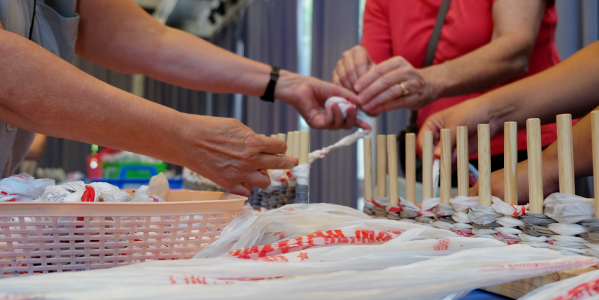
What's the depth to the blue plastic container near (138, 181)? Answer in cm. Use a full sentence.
Looking through the camera, the blue plastic container near (138, 181) is about 129.4 cm away.
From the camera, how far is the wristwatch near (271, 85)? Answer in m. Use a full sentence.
The distance from the camera to the wristwatch near (271, 85) is 0.757 m.
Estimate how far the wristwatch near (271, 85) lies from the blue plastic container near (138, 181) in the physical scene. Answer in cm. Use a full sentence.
A string stretched from the blue plastic container near (138, 181) to the wristwatch near (271, 85) would measure 68.1 cm.
